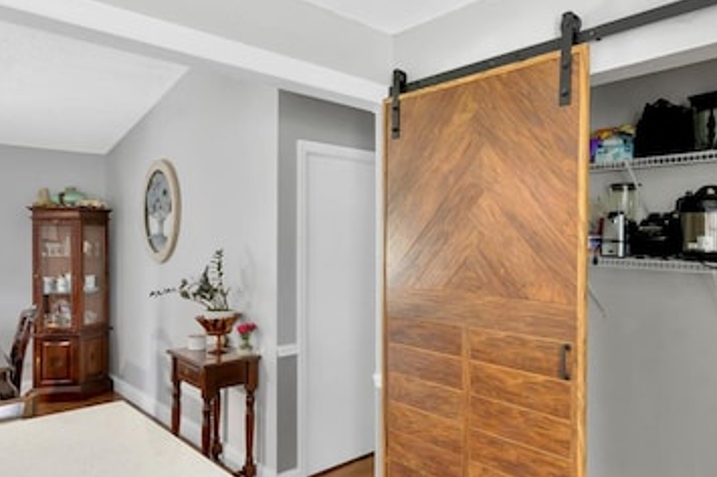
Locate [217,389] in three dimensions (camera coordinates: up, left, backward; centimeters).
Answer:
(-88, 78, -329)

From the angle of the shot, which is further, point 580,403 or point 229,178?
point 229,178

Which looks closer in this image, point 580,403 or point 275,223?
point 580,403

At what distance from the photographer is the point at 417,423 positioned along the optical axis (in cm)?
213

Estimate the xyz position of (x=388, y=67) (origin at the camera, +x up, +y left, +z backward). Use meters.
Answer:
(0.77, -0.16, -2.40)

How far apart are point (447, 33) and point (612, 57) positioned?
30.8 inches

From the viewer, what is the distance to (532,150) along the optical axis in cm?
167

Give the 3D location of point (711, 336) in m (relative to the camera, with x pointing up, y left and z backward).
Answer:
(-0.43, -1.56, -2.03)

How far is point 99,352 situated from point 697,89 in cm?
567

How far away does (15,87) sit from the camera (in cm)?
460

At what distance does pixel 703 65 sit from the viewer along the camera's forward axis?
207 cm

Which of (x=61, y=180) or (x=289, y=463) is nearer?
(x=289, y=463)

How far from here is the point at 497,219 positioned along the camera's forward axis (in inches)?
70.3

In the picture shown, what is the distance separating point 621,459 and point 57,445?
7.59ft

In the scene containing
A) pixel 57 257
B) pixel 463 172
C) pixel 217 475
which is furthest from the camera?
pixel 57 257

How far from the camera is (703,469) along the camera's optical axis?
2056mm

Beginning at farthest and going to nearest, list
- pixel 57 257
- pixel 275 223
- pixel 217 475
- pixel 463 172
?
pixel 57 257 → pixel 275 223 → pixel 463 172 → pixel 217 475

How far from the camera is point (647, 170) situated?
2.27 metres

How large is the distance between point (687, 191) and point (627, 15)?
1.03 meters

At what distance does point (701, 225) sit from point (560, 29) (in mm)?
954

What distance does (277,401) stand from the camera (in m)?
3.29

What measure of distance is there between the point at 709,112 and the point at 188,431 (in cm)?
406

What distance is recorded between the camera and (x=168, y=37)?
1.83 m
